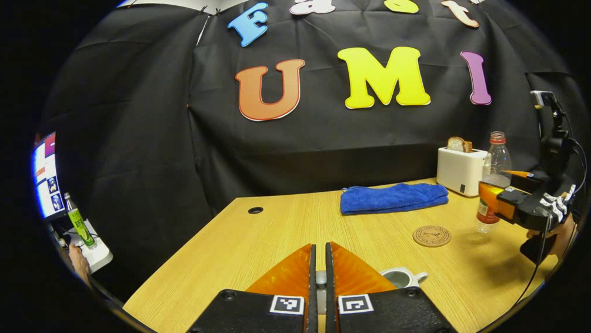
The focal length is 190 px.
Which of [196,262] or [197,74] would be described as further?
[197,74]

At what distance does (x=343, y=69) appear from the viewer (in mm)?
629

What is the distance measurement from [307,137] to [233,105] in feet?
1.22

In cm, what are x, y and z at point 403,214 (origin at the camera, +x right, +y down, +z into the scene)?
(29.5, 15.2, 44.1)

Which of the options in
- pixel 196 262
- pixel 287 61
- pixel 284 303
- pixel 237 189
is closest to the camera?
pixel 284 303

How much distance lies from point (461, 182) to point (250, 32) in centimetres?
118.9

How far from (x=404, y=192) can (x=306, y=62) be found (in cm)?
68.1

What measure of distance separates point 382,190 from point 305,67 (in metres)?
0.62

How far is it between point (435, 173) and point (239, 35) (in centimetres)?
121.6

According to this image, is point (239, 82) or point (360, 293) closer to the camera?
point (360, 293)

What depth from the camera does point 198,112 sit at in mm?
768

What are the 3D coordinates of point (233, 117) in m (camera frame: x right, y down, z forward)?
(-0.269, -0.233, 0.753)

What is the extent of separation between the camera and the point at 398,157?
2.065 feet

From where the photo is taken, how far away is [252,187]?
797 mm

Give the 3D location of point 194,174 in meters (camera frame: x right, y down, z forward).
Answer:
(-0.468, 0.040, 0.781)

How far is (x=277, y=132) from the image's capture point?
71.7 cm

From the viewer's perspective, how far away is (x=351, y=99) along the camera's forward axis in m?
0.64

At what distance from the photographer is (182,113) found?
0.73 m

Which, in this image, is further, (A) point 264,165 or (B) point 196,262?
(A) point 264,165

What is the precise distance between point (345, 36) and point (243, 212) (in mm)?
884

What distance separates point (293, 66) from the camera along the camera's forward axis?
2.247ft

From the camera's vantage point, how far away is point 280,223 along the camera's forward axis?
50.8 cm

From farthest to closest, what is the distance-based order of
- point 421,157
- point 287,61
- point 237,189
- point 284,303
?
point 237,189
point 287,61
point 421,157
point 284,303
